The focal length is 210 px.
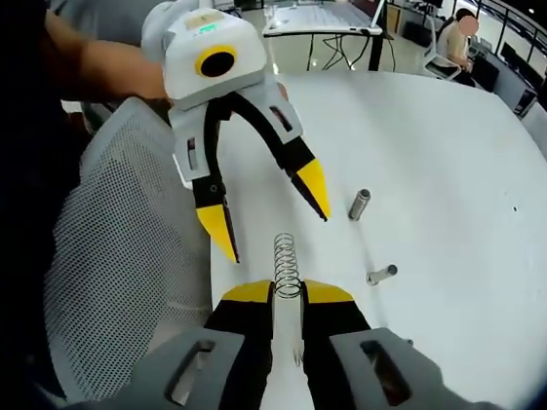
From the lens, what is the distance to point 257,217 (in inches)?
10.72

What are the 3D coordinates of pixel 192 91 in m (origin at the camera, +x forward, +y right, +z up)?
(0.119, -0.057, 0.078)

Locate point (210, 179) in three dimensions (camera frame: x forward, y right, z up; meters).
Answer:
(0.145, -0.046, 0.018)

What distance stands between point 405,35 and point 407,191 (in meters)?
5.001

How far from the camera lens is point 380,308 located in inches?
7.73

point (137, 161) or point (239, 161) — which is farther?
point (239, 161)

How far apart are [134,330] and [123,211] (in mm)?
130

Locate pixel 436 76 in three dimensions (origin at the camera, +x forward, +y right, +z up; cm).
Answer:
(131.0, 168.2, 130.3)

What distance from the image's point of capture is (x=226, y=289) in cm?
22.9

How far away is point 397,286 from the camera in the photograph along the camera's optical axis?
20.5 cm

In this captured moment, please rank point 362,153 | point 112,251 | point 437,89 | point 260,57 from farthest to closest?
1. point 437,89
2. point 362,153
3. point 112,251
4. point 260,57

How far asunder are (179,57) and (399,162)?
332 mm

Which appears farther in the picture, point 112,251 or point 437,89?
point 437,89

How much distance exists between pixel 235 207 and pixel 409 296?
259 mm

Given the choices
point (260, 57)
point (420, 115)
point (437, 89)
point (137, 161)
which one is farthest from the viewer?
point (437, 89)

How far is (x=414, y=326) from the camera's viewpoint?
0.175 m

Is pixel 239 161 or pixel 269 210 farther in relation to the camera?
pixel 239 161

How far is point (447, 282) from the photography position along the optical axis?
190 mm

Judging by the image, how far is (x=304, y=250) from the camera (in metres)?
0.244

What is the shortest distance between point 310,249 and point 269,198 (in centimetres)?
9.1

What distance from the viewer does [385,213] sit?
252mm

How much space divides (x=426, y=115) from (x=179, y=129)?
494 mm

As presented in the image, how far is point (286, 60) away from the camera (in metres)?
1.937
